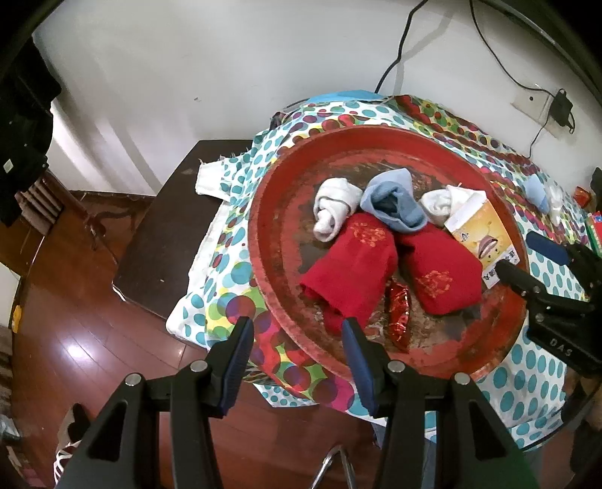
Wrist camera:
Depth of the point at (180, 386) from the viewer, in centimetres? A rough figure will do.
Approximately 6 cm.
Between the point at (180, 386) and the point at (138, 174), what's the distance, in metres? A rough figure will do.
Approximately 1.18 m.
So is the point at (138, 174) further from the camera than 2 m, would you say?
No.
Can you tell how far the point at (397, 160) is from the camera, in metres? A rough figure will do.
Approximately 0.29 m.
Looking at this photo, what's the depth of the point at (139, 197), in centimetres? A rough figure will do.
Approximately 106 cm.
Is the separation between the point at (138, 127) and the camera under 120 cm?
Yes.
